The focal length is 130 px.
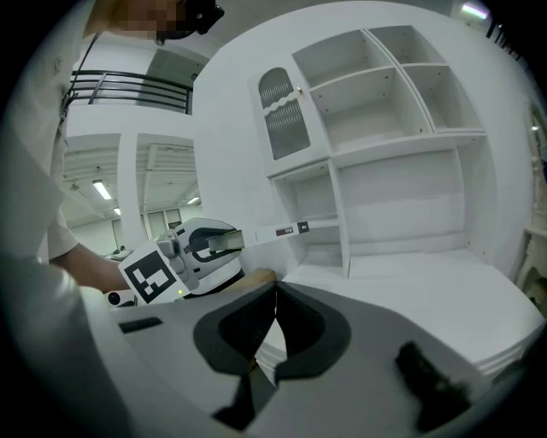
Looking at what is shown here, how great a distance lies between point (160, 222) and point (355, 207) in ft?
22.649

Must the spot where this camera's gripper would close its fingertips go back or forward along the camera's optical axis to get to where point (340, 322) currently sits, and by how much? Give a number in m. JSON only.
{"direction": "back", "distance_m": 0.059}

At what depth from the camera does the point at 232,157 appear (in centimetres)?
107.1

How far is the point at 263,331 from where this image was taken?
0.277ft

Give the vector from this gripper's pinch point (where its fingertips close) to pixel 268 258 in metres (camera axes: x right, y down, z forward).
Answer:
(-0.038, 0.265, 0.856)

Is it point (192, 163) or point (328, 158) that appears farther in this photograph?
point (192, 163)

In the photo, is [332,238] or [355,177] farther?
[332,238]

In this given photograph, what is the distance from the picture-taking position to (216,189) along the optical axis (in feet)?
4.237

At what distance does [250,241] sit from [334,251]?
0.664 meters

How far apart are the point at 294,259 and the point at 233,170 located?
893 mm

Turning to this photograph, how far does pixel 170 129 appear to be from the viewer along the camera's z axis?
127.6 cm

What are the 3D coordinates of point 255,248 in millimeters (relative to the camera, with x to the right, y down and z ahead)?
(-152, 254, 1029)

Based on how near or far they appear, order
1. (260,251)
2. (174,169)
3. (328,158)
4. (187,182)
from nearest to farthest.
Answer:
(328,158), (260,251), (174,169), (187,182)

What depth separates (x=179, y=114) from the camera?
134.2 centimetres

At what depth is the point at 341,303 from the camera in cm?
6.5

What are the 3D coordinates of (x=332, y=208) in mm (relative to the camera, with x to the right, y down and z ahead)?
(319, -50, 682)

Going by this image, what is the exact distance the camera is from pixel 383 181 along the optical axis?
52.5 centimetres

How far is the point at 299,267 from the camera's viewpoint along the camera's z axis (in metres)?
0.683

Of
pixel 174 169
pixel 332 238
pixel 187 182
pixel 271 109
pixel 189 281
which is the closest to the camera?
pixel 189 281

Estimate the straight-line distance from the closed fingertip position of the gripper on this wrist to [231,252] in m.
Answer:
0.145

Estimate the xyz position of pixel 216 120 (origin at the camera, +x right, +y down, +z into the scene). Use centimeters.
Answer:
(-63.1, -105.7, 114.1)

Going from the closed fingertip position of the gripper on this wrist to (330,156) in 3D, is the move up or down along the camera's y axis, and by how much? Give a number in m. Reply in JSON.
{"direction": "up", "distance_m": 0.280}

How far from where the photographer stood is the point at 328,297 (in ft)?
0.243

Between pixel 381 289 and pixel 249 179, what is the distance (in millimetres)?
1036

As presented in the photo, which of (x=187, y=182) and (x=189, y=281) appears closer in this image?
(x=189, y=281)

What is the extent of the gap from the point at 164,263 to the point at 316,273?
61.4cm

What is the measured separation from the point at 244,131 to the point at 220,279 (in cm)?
118.0
